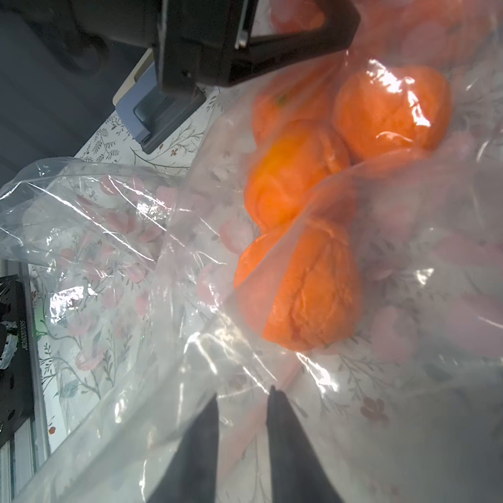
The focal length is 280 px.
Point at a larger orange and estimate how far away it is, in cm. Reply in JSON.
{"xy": [307, 152], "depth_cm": 17.4}
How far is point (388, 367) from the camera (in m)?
0.158
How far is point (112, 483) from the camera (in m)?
0.206
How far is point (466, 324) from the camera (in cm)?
15.0
